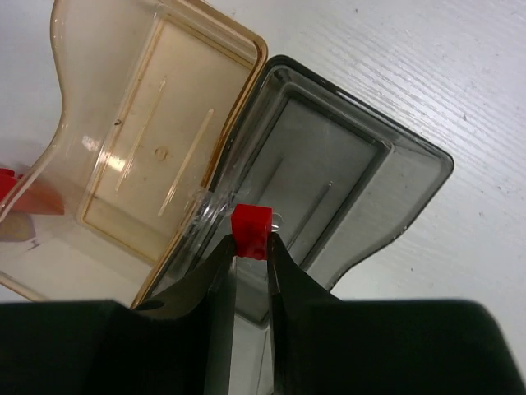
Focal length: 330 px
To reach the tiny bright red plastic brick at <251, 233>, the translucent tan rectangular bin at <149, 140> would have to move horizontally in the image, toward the right.
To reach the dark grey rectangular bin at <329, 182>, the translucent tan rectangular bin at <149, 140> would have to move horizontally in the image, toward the right.
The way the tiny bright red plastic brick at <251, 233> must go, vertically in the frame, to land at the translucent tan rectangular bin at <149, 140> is up.
